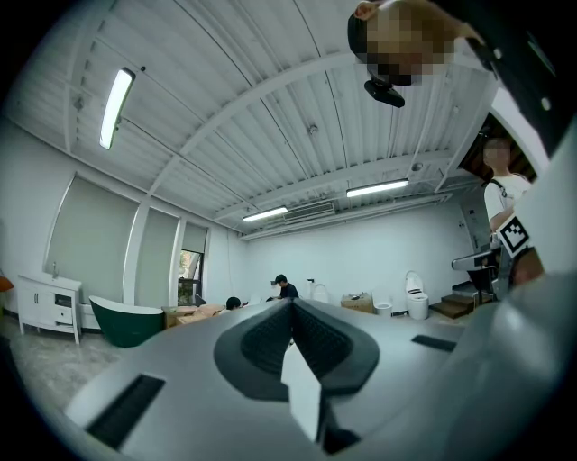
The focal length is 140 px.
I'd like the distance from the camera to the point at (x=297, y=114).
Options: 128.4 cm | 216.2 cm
128.4 cm

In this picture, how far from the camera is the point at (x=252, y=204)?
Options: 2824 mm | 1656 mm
2824 mm

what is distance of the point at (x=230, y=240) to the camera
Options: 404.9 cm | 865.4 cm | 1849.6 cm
404.9 cm

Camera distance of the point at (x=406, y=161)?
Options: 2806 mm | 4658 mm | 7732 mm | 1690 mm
1690 mm

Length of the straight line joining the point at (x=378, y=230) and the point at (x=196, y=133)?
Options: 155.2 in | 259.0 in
155.2 in

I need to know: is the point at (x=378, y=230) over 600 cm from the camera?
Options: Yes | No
No

